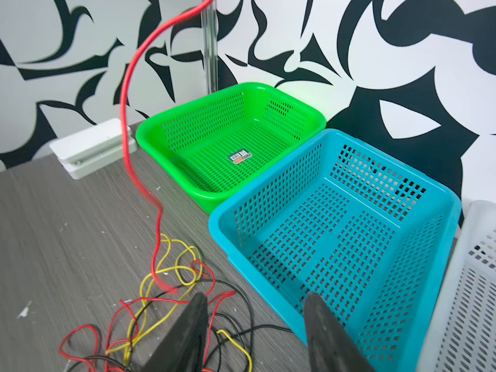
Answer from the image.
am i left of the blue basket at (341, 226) Yes
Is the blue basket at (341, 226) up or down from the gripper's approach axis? Down
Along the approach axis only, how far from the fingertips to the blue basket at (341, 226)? 28.2 cm
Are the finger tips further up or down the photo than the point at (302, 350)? Up
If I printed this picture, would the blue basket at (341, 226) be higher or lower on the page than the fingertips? Higher
